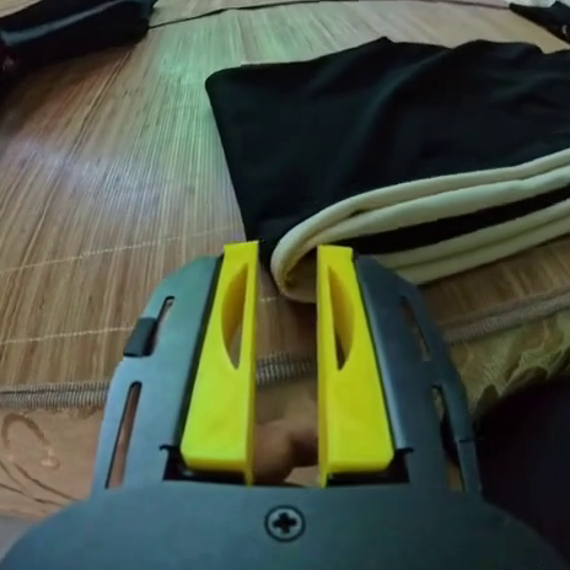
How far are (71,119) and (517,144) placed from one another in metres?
0.629

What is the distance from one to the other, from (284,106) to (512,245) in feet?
0.931

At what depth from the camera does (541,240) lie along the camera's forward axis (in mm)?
235

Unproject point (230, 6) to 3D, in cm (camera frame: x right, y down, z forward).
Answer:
(-14.6, -73.1, 72.4)

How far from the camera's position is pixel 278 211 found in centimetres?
28.3

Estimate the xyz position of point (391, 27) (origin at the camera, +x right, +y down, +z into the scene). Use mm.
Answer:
(217, -511, 554)

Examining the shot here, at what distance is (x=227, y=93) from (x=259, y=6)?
56.1 centimetres

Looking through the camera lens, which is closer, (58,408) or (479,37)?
(58,408)

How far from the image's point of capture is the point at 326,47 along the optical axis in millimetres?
504

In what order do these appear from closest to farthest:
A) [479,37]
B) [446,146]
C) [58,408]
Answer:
1. [58,408]
2. [446,146]
3. [479,37]

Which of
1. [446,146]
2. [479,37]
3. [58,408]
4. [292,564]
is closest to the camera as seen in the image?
[292,564]

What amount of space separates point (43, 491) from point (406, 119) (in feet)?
1.653

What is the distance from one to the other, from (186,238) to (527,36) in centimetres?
88.7

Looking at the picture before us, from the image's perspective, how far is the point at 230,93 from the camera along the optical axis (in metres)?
0.389

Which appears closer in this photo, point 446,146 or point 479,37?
point 446,146

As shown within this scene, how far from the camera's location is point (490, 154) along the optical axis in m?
0.296

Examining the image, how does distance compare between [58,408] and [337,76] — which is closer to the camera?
[58,408]

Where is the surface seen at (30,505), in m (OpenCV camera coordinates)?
(-0.222, 0.200, 0.220)

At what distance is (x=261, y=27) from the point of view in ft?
1.957

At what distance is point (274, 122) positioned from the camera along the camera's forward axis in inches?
13.77

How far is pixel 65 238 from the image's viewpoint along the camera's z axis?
0.303 meters

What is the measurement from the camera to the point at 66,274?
0.910 ft

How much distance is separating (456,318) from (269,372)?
131 mm
